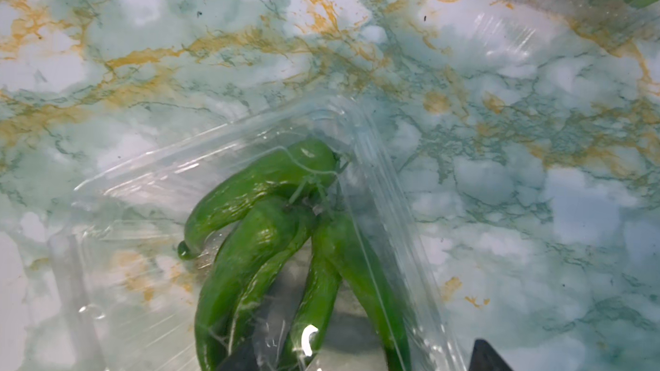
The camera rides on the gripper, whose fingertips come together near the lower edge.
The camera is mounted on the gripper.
- Before grasping the container near x=129, y=289, should you move the gripper right?
a. No
b. Yes
- a
- Robot, how far forward along the gripper's axis is the container near x=129, y=289 from your fingertips?
a. 0.07 metres
b. 0.27 metres
c. 0.14 metres
- a
